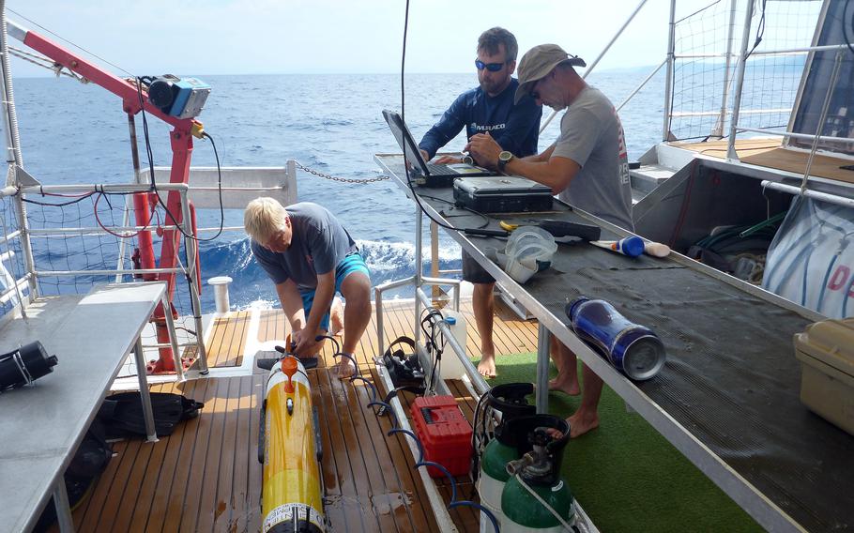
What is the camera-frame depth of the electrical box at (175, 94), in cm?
352.1
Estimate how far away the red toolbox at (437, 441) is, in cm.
265.6
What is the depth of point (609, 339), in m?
1.268
